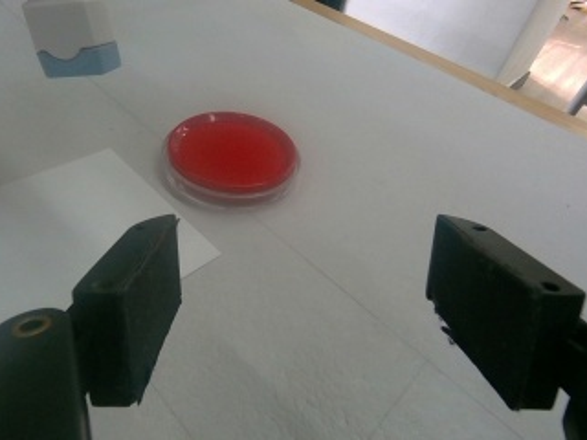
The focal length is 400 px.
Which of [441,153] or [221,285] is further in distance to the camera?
[441,153]

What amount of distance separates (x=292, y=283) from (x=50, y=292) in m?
0.10

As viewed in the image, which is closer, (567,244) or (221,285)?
(221,285)

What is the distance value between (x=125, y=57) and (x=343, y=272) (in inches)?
9.99

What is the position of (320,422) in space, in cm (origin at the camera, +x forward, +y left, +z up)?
(14.6, -1.0, -7.4)

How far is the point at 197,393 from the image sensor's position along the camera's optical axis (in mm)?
144

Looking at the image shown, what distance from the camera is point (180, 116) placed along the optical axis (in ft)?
0.88

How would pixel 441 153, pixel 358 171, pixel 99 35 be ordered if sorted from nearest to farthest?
pixel 99 35 < pixel 358 171 < pixel 441 153

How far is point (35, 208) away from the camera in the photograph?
0.19 meters

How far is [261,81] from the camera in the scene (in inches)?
12.82

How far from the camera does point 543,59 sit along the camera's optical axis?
93.44 inches

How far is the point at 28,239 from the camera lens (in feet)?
0.58

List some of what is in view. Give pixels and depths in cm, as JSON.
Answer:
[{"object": "red dish", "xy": [232, 154], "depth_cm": 23.0}]

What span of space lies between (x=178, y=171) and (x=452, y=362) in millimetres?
160

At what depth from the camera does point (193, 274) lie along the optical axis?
0.18 meters

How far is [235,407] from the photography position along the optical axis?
0.14 m

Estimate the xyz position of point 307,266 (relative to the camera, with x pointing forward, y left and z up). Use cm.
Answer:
(19.7, -0.6, -2.3)

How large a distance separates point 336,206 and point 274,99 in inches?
4.73
